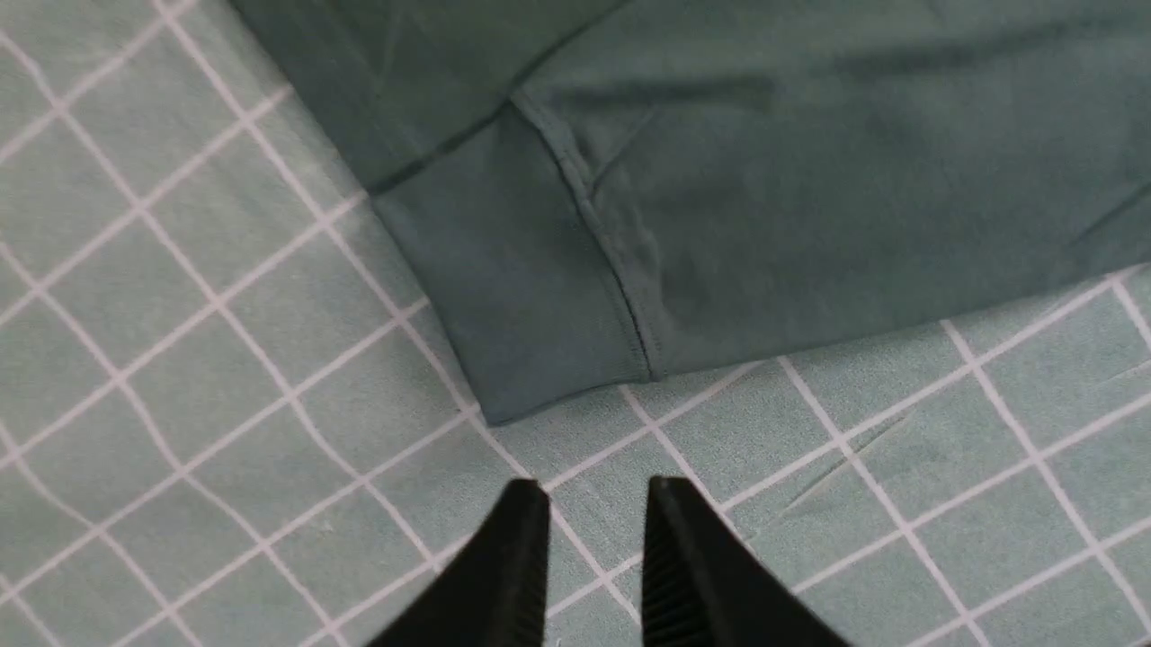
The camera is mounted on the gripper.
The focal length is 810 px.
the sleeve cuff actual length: 8 cm
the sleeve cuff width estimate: 5 cm
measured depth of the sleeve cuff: 25 cm
